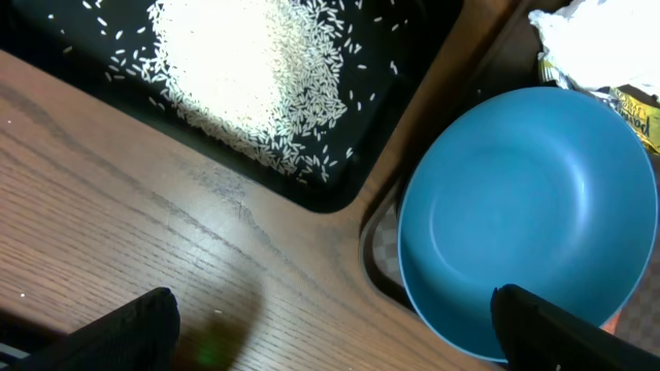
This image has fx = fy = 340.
[INFO] gripper tip distance to the black tray at x=33, y=39: 267mm
[INFO] left or right from the gripper to the dark-blue bowl at x=530, y=209: Right
[INFO] the dark-blue bowl at x=530, y=209 forward separation from the fingertips along the gripper's axis: 175mm
